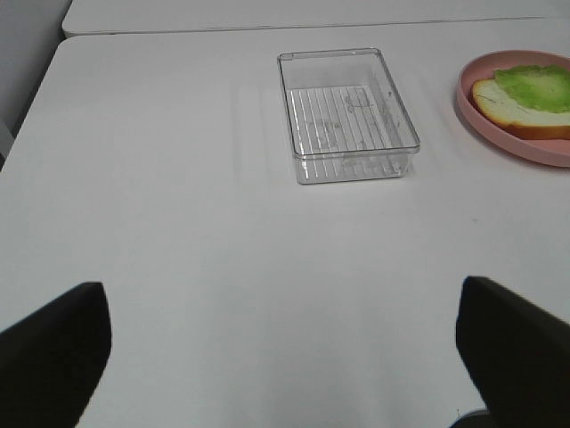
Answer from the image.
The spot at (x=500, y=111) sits 522 millimeters from the camera.
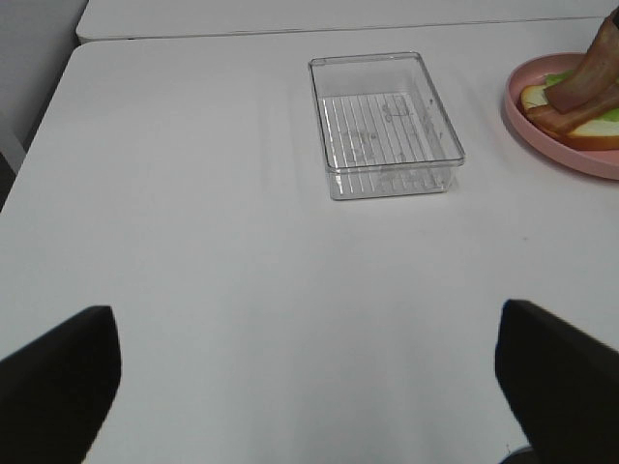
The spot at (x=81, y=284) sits 417 millimeters from the camera.
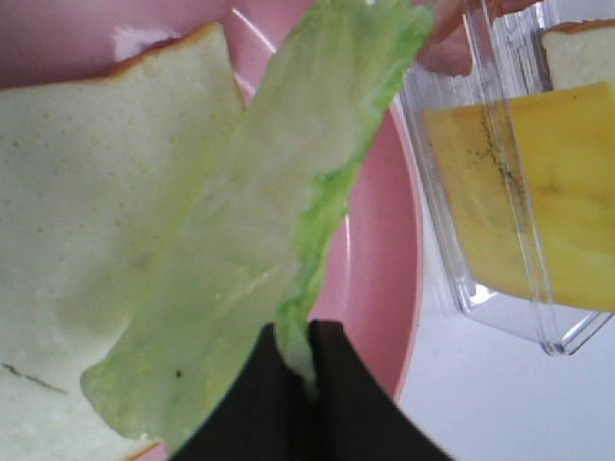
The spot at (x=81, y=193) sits 154 millimeters from the camera.
